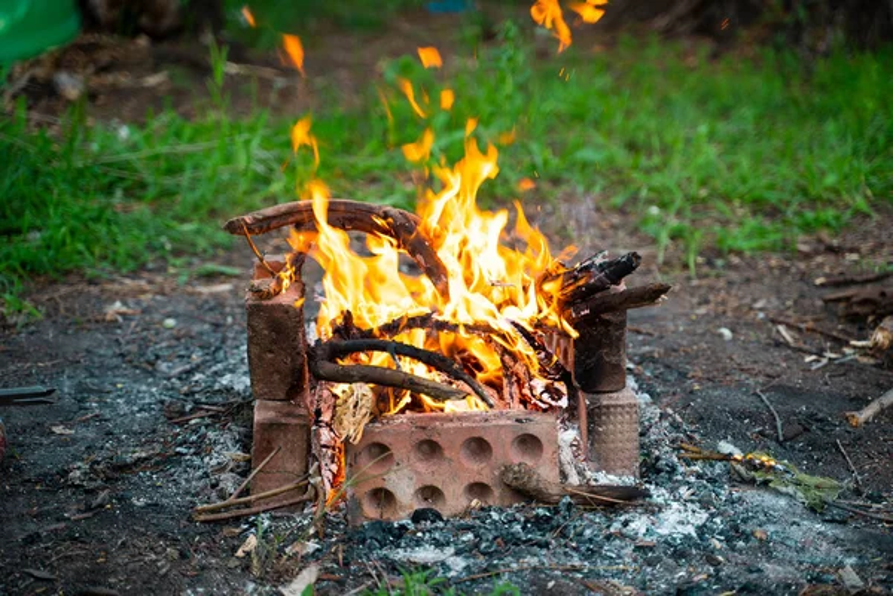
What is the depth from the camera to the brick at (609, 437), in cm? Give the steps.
Opposite edges: (626, 386), (626, 476)
Real size parallel to the image plane ≈ 28.5 cm
Apparent size = 476 - 386 = 90 px
Focal length ≈ 1010 px
Depth = focal length · real size / apparent size = 1010 · 28.5 / 90 = 319.8 cm
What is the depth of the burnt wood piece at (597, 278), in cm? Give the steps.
Opposite edges: (559, 293), (641, 257)
Real size parallel to the image plane ≈ 27.8 cm
Apparent size = √((641 - 559)² + (293 - 257)²) = 90 px
Depth = focal length · real size / apparent size = 1010 · 27.8 / 90 = 312.0 cm
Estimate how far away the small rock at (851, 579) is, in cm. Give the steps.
Opposite edges: (841, 567), (859, 590)
Real size parallel to the image plane ≈ 7.7 cm
Apparent size = √((859 - 841)² + (590 - 567)²) = 29 px
Depth = focal length · real size / apparent size = 1010 · 7.7 / 29 = 268.2 cm
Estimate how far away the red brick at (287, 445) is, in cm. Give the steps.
Opposite edges: (283, 401), (277, 501)
Real size parallel to the image plane ≈ 30.9 cm
Apparent size = √((283 - 277)² + (501 - 401)²) = 100 px
Depth = focal length · real size / apparent size = 1010 · 30.9 / 100 = 312.1 cm
